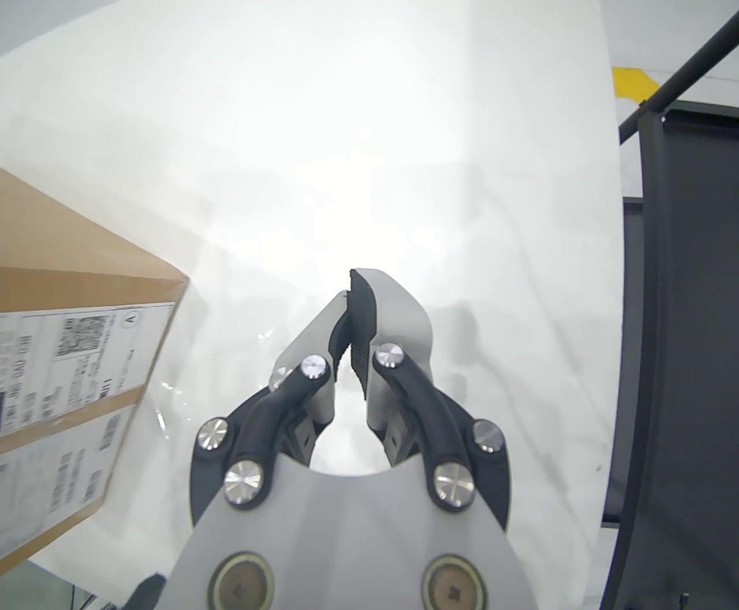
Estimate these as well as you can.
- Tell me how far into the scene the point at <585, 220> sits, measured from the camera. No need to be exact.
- 161 millimetres
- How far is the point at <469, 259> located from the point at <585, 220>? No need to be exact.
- 75 millimetres
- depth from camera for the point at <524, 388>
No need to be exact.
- 166 millimetres
